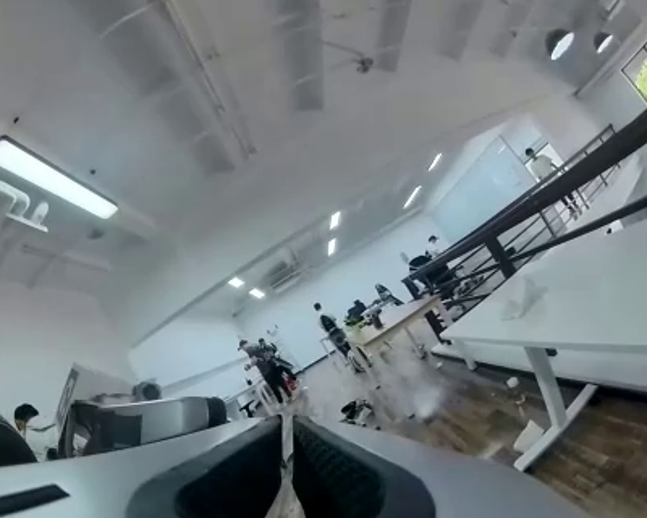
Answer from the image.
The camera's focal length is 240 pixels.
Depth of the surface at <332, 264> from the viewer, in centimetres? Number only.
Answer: 610
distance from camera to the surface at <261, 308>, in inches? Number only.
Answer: 229
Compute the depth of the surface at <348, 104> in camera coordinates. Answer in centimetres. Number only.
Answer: 345
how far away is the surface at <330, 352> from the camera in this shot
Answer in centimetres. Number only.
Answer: 558
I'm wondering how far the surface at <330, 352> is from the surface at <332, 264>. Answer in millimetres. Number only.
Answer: 2144
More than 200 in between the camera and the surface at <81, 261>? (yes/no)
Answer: No.
